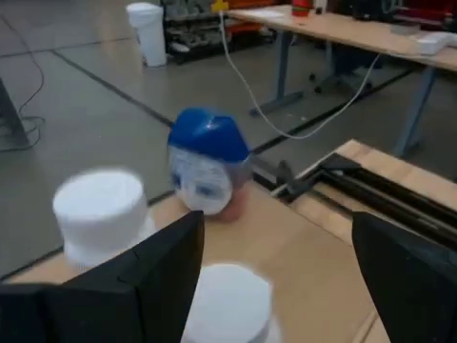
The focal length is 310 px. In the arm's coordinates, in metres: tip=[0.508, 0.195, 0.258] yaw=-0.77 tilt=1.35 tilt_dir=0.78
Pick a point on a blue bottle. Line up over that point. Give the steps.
Blue bottle: pixel (206, 171)
Where the gripper would land: (273, 292)
Offset right in the picture ≈ -0.045 m
Offset up in the picture ≈ 0.122 m
Picture right, in the arm's axes = (cos(yaw), sin(yaw)) = (cos(-0.77), sin(-0.77)) = (0.718, -0.696)
Picture up, in the arm's axes = (-sin(yaw), cos(yaw)) = (0.696, 0.718)
Move = offset right × picture right + offset up × picture up = -0.045 × (0.718, -0.696) + 0.122 × (0.696, 0.718) = (0.053, 0.119) m
New position = tip + move = (0.508, 0.195) + (0.053, 0.119) = (0.561, 0.314) m
Distance to move = √(0.053² + 0.119²) = 0.130 m
Lined up to begin with (within 0.02 m)? 0.130 ≥ 0.02, so no
